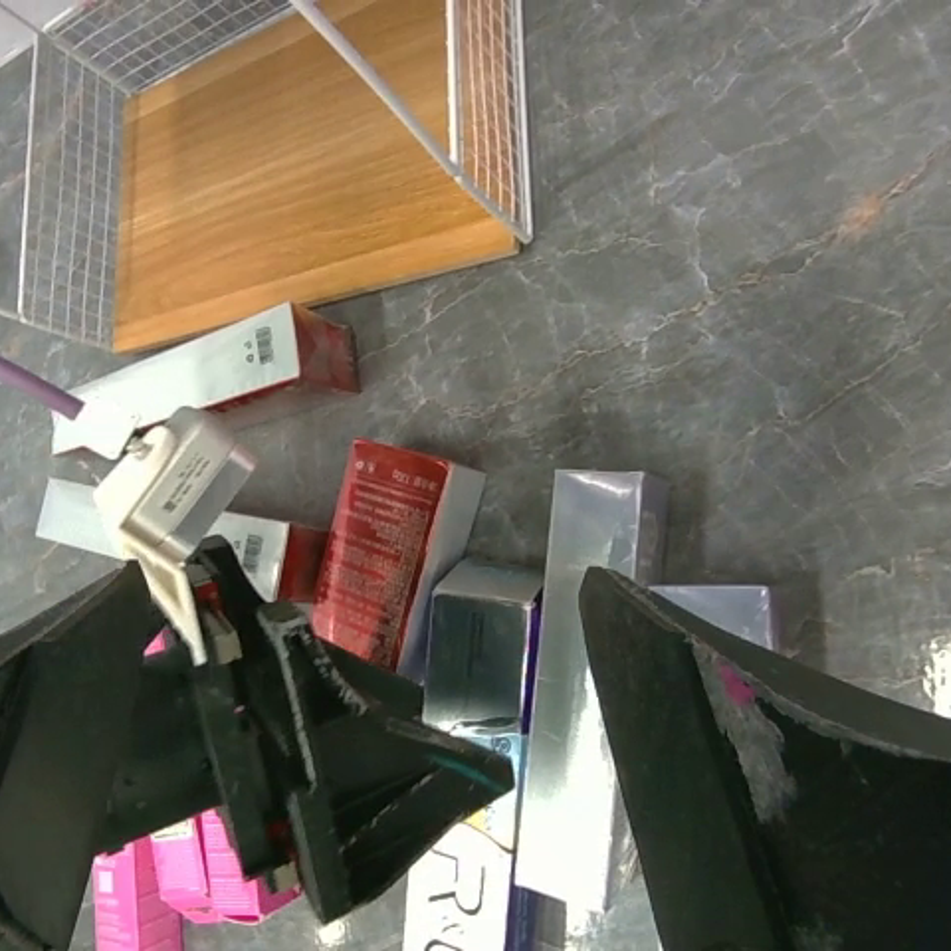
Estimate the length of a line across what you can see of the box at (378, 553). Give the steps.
Actual size ≈ 5.8 cm
Opposite edges: (329, 538), (442, 574)
Apparent size = √((442 − 329)² + (574 − 538)²) = 119 px
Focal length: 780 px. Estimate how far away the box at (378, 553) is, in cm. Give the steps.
Distance = focal length × actual size ÷ apparent size = 780 × 5.8 ÷ 119 = 38.0 cm
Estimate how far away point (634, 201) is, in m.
0.356
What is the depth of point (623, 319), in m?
0.354
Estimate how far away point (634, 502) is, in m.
0.299
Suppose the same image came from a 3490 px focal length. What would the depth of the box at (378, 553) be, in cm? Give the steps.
Distance = focal length × actual size ÷ apparent size = 3490 × 5.8 ÷ 119 = 170.1 cm
